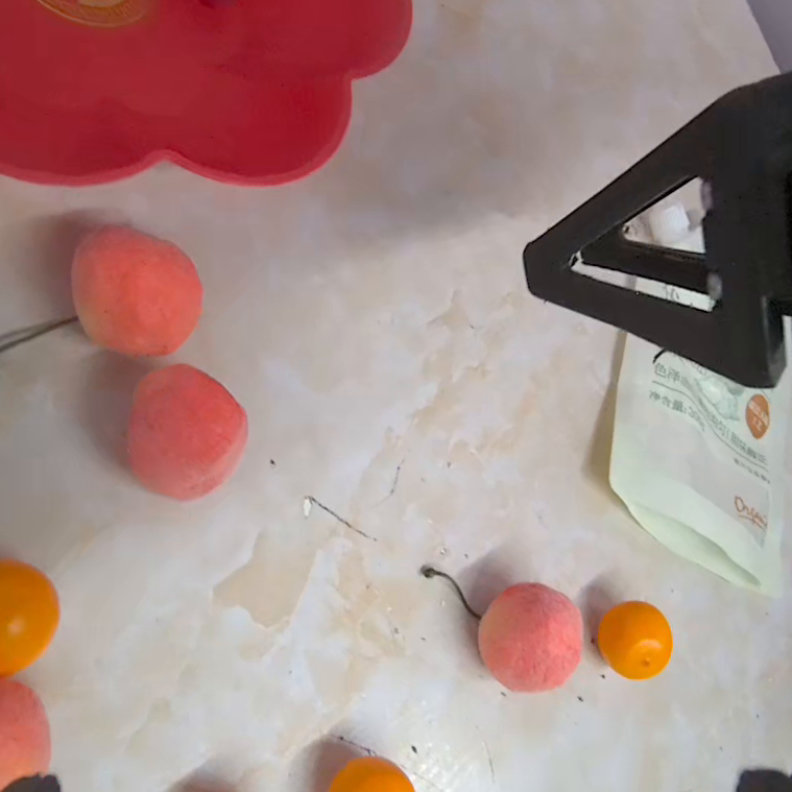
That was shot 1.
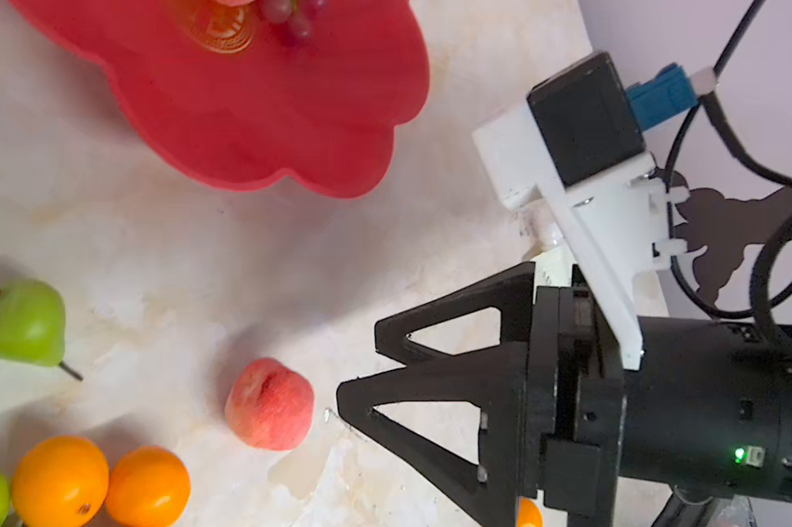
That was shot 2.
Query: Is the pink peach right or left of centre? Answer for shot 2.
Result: left
